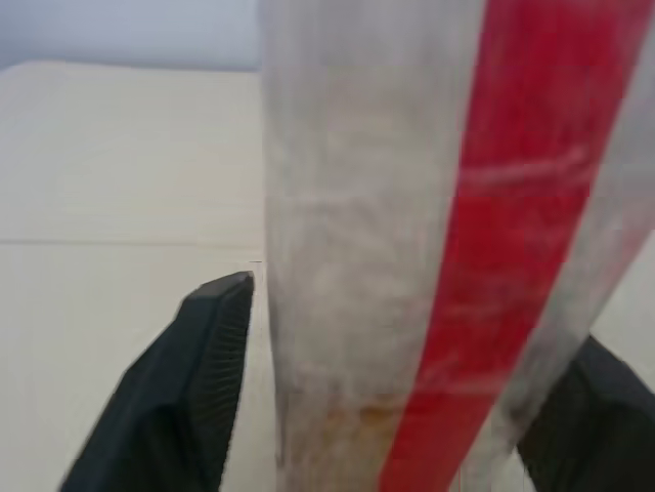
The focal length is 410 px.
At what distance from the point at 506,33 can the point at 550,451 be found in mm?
74

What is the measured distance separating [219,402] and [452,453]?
0.04 metres

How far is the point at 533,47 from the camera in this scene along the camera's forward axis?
0.07 metres

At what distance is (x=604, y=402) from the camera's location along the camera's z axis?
0.06 metres

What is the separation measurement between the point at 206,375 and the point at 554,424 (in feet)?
0.20

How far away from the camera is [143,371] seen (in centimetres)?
6.0

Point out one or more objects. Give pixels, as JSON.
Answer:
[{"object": "glossy red label strip", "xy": [501, 257]}]

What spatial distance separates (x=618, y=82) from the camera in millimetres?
68

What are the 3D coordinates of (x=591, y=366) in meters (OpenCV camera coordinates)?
(0.044, 0.020, 0.066)

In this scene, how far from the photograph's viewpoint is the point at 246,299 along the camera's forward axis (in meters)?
0.08

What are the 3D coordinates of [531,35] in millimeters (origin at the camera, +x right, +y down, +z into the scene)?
(35, -37, 69)

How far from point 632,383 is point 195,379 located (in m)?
0.07

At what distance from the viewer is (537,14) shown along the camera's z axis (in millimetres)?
68

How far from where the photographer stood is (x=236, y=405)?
0.07 m

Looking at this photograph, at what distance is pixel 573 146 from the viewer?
7.3 cm
